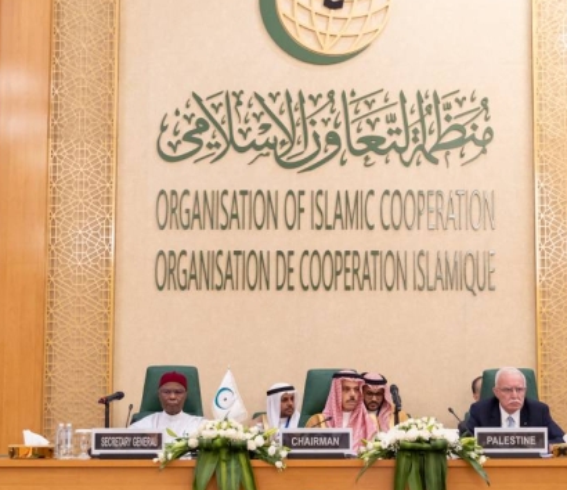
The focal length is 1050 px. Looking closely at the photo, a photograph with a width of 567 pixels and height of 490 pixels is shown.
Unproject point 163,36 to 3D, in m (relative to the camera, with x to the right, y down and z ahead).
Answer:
(-0.74, -1.28, 6.46)

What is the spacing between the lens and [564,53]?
250 inches

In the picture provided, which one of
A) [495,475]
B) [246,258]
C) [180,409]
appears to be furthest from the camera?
[246,258]

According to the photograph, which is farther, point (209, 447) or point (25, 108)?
point (25, 108)

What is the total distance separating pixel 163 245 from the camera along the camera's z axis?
20.8 feet

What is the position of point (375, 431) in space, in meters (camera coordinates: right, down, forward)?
(0.45, 0.91, 5.09)

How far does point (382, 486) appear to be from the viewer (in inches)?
147

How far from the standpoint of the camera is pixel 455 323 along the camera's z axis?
20.4ft

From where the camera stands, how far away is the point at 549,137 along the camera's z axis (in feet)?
20.7

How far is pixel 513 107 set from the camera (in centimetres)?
635

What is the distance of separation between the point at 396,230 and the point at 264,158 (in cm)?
91

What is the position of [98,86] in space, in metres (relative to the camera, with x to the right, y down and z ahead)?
(-1.13, -0.97, 6.43)

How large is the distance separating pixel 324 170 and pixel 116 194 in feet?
4.16

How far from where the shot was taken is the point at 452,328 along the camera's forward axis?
6222mm

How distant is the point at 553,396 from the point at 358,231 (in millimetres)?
1514

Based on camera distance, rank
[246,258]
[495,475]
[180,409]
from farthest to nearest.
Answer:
[246,258] > [180,409] > [495,475]

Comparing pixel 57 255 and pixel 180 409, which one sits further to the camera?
pixel 57 255

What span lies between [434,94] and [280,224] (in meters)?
1.24

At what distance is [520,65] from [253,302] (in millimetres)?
2183

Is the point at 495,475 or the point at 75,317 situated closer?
the point at 495,475

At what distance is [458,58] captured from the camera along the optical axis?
21.0ft

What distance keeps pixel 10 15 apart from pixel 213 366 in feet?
8.09

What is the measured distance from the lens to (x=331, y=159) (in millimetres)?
6364
